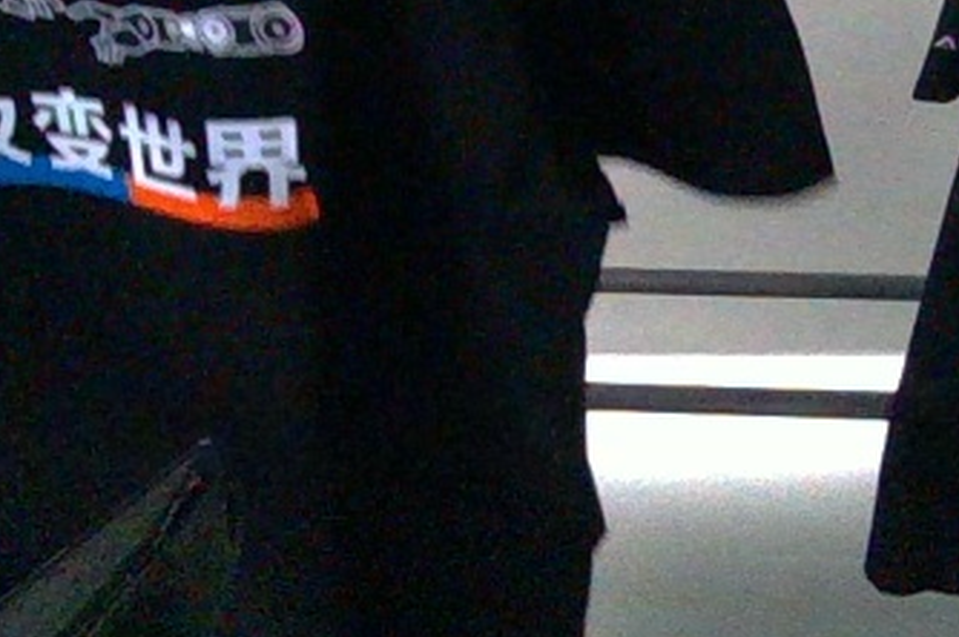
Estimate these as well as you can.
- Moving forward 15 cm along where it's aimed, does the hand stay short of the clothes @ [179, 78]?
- Yep.
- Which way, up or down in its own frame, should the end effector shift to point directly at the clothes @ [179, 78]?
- Down.
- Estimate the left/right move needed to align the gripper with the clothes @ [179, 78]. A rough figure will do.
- Left 13 cm.
